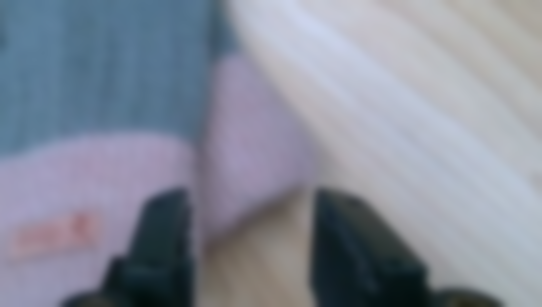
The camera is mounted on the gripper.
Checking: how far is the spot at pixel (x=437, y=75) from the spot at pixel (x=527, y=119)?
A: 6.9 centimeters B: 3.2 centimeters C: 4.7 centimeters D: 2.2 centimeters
B
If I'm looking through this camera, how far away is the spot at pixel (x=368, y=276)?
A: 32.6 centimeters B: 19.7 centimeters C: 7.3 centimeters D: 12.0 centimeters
C
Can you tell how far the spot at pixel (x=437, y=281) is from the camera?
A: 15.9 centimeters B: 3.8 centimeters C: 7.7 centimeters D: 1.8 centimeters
A
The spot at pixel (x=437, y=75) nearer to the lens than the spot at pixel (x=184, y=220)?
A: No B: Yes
A
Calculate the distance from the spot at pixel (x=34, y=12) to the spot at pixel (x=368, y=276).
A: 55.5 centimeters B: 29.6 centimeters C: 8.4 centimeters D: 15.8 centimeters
D
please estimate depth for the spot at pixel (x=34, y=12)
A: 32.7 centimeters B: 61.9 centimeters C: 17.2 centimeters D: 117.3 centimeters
C
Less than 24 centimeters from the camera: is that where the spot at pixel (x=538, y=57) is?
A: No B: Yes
B
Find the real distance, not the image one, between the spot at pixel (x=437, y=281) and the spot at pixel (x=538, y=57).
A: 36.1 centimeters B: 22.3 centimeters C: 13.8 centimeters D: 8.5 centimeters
D
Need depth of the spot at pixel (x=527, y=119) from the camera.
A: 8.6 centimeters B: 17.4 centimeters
B
